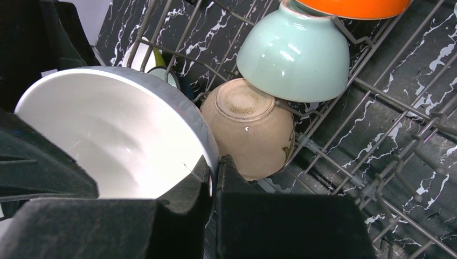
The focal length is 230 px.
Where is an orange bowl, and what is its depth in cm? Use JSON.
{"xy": [368, 13], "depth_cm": 19.0}
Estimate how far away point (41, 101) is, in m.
0.127
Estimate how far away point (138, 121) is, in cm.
16.0
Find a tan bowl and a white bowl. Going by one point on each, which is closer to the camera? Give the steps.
Tan bowl: pixel (251, 125), depth: about 21.4 cm
White bowl: pixel (126, 124), depth: about 16.3 cm
Comparison: 16.3 < 21.4
Answer: white bowl
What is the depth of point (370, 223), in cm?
27.6
